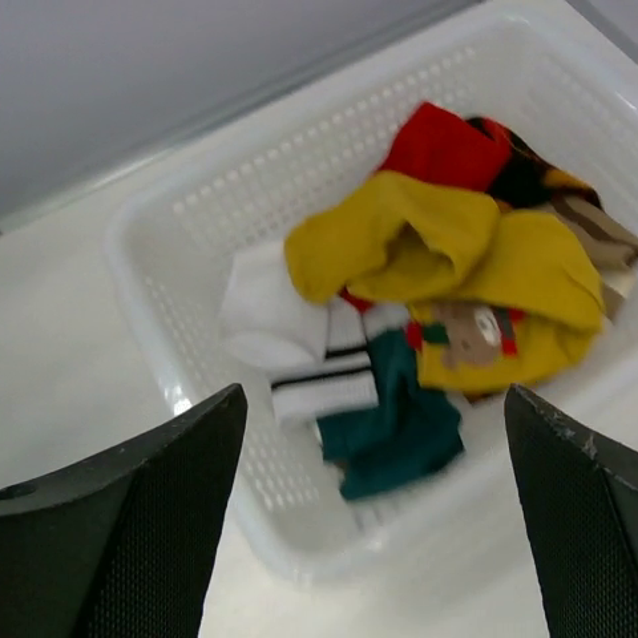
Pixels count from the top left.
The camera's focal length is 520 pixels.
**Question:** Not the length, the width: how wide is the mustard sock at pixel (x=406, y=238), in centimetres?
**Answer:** 8.8 centimetres

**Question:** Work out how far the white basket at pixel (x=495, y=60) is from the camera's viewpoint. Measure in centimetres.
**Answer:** 39.0 centimetres

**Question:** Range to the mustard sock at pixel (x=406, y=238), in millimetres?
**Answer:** 331 millimetres

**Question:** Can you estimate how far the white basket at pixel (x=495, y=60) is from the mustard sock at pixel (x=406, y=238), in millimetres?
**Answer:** 171 millimetres

